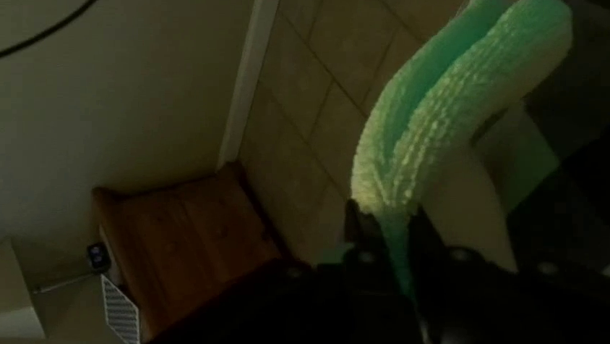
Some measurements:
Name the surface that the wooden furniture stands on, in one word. Floor
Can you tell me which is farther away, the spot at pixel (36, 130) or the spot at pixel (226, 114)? the spot at pixel (226, 114)
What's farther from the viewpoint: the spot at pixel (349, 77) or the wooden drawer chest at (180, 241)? My answer is the wooden drawer chest at (180, 241).
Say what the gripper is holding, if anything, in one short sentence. The gripper is holding a folded, pale green cloth.
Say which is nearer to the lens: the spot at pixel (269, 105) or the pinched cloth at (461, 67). Looks like the pinched cloth at (461, 67).
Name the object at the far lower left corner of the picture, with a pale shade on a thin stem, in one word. Lamp
